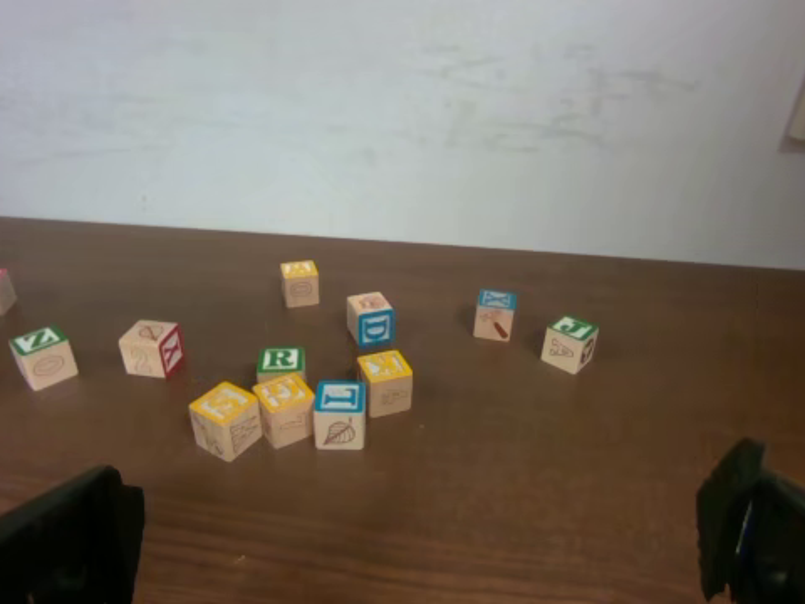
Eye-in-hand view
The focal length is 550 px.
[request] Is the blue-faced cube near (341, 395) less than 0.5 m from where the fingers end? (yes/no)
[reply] yes
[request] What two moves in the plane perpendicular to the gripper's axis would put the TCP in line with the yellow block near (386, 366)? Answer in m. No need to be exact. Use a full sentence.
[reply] The in-plane displacement from the gripper axis to the yellow block near (386, 366) amounts to 0.01 m left and 0.12 m down.
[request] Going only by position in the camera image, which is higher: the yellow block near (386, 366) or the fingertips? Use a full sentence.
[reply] The yellow block near (386, 366) is higher in the camera image.
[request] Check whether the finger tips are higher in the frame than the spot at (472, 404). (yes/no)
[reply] No.
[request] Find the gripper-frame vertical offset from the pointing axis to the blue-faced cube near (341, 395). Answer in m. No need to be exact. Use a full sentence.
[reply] The up/down offset of the blue-faced cube near (341, 395) from the tool axis, in the gripper's frame, is 0.12 m down.
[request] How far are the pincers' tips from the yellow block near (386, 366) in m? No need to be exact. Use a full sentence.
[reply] Distance from the claw tips to the yellow block near (386, 366) is estimated at 0.28 m.
